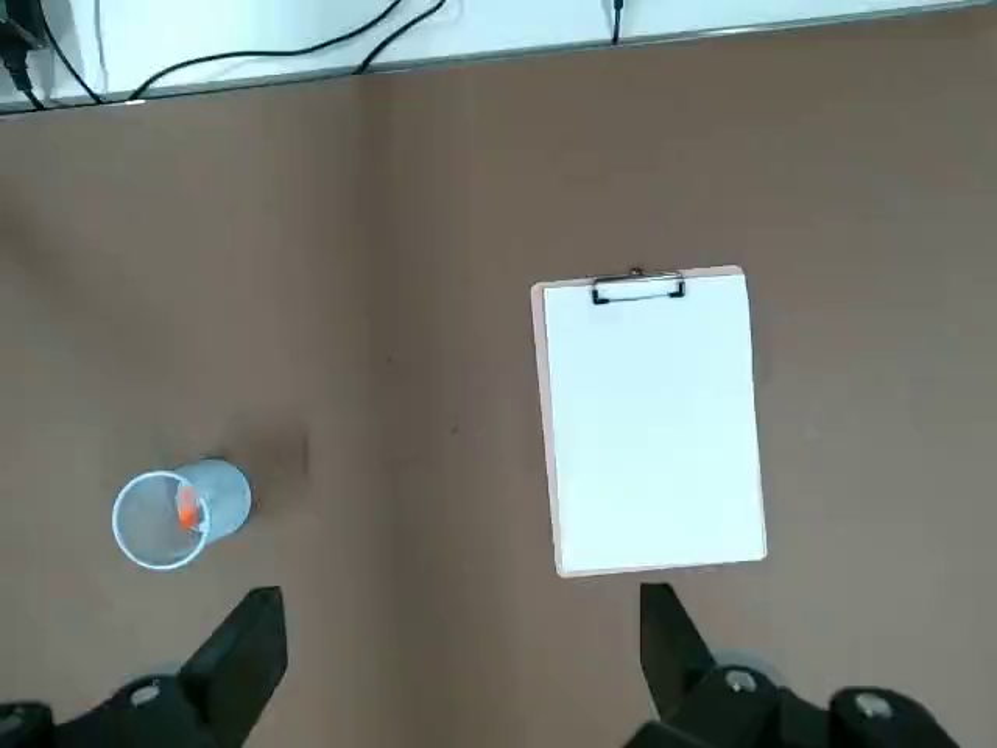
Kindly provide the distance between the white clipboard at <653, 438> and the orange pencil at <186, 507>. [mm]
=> 473 millimetres
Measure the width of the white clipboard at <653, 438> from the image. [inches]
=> 8.7 inches
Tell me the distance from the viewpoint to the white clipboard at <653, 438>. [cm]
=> 63.1 centimetres
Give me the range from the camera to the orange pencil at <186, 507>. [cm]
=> 58.6 centimetres
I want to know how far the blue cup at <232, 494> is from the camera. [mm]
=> 602 millimetres
